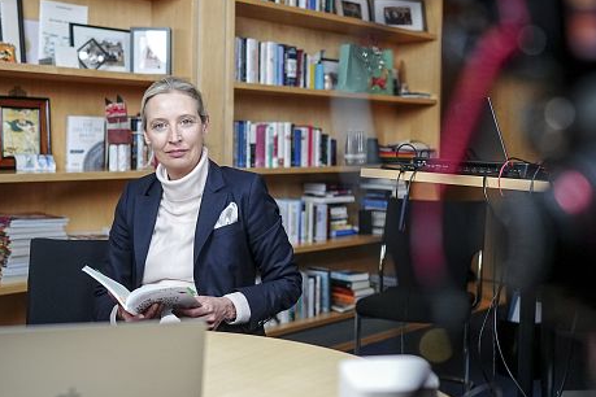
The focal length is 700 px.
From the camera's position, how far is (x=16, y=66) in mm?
2498

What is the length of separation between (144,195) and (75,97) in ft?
3.25

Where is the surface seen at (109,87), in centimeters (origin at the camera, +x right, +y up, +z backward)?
(-80, 47, -300)

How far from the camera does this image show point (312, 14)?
3513mm

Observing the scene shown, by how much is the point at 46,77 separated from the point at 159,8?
0.64 m

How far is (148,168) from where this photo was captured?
117 inches

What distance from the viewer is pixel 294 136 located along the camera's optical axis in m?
3.64

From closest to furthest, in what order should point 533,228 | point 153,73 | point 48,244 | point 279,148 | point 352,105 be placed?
point 533,228 < point 352,105 < point 48,244 < point 153,73 < point 279,148

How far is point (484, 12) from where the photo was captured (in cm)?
45

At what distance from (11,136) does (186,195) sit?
3.27 feet

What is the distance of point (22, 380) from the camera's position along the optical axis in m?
0.84

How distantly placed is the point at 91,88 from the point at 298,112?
1.28 meters

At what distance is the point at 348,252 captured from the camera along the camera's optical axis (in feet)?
13.6

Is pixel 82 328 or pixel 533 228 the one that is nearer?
pixel 533 228

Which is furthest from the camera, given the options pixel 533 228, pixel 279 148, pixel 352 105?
pixel 279 148

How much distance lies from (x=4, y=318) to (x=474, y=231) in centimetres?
182

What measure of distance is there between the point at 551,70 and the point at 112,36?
2.76 m

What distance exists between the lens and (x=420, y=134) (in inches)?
168

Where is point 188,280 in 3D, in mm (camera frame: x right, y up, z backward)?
(-317, -240, -2073)

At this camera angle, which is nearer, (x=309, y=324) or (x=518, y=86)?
(x=518, y=86)

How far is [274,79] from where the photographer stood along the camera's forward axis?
352 centimetres

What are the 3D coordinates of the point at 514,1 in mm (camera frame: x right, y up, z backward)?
(137, 124, -430)

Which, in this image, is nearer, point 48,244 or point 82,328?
point 82,328
